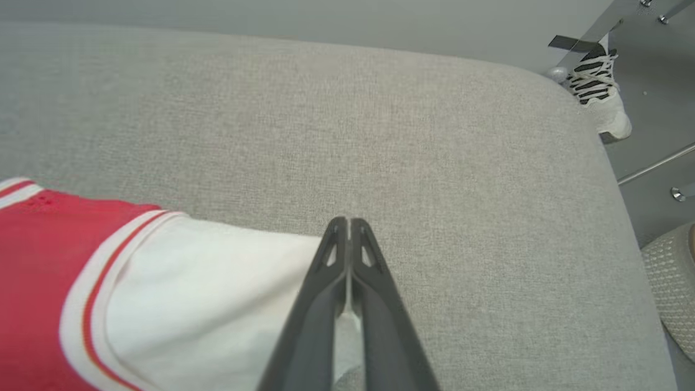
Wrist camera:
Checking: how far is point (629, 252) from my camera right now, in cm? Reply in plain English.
The camera sees point (629, 252) at a depth of 24.8 cm.
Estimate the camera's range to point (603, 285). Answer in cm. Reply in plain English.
The range from the camera to point (603, 285) is 22.9 cm.
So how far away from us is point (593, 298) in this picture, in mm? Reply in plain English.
In camera coordinates, point (593, 298) has a depth of 223 mm.
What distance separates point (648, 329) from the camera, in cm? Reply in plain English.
Looking through the camera, point (648, 329) is about 22.3 cm away.
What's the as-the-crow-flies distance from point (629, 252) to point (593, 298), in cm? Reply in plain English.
Point (629, 252) and point (593, 298) are 6.4 cm apart.
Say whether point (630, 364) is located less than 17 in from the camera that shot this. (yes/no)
yes
